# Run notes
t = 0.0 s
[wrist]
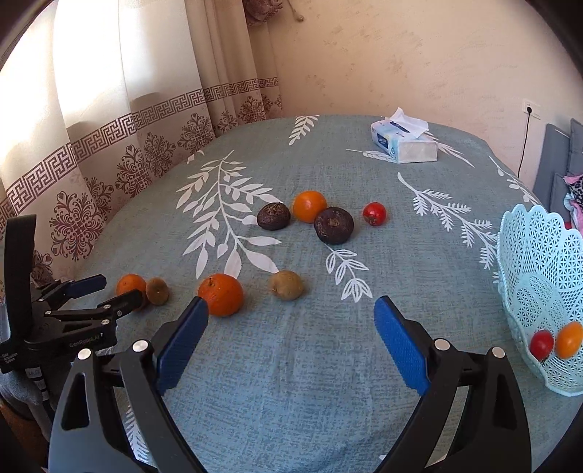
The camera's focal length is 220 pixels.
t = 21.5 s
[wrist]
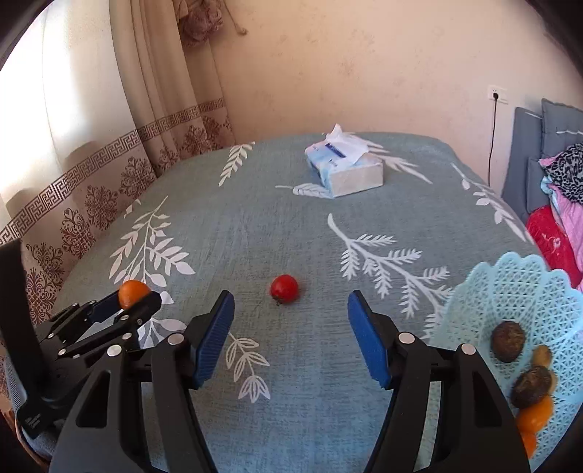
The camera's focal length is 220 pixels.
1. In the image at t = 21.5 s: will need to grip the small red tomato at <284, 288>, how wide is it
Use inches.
1.1 inches
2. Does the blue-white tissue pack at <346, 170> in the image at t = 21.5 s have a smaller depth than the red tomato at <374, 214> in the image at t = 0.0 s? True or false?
False
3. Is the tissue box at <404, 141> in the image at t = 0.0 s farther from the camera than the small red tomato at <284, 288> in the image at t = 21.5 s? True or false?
True
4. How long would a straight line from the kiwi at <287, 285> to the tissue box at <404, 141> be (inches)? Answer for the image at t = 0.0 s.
12.4 inches
